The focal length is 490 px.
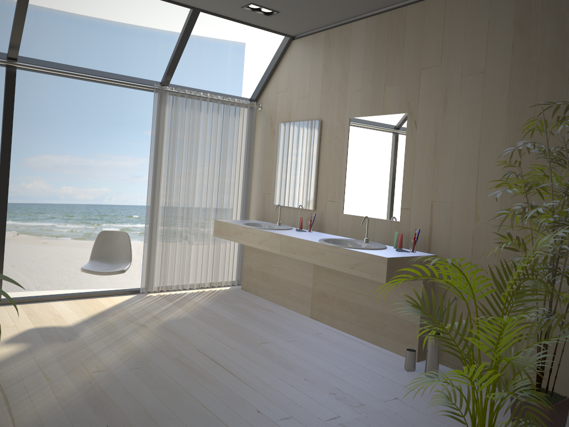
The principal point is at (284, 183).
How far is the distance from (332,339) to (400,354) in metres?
0.55

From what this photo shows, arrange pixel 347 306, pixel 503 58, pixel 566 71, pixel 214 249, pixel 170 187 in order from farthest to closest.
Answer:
pixel 214 249, pixel 170 187, pixel 347 306, pixel 503 58, pixel 566 71

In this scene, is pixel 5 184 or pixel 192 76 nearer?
pixel 5 184

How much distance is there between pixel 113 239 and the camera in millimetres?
4505

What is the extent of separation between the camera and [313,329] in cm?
416

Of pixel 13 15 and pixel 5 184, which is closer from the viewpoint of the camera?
pixel 5 184

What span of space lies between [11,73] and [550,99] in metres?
4.17

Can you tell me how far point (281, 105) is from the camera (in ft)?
17.3

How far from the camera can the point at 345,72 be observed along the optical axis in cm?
451

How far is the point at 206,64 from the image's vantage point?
15.4 metres

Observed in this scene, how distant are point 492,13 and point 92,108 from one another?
12916mm

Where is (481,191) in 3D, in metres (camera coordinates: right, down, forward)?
(1.35, 0.05, 3.36)

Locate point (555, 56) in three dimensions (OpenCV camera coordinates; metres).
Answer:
(1.66, -0.78, 3.01)

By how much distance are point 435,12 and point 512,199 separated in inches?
60.9

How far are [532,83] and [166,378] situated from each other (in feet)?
9.57

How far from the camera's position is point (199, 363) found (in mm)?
3248

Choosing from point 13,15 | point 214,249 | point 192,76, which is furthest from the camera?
point 192,76

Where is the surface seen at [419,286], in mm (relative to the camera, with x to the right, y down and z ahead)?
(978, 744, 3569)

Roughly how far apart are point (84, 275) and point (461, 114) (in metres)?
13.3

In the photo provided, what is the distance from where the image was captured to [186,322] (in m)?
4.13

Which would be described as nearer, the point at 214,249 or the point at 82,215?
the point at 214,249

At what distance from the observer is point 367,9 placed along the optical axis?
421 centimetres

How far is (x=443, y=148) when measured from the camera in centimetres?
363
